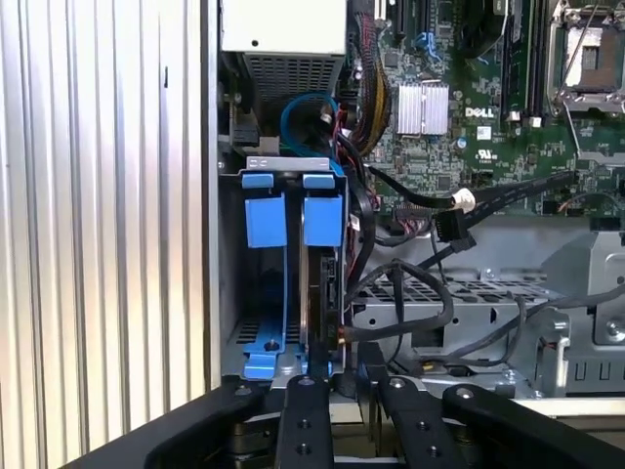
Find the distance between point [257, 335] and the camera.
Roughly 269 millimetres.

what depth is point [487, 441] at
Roughly 95 millimetres.

Find a perforated grey cage and give the pixel. It may not be in the frame, in which case answer "missing".
[468, 293]

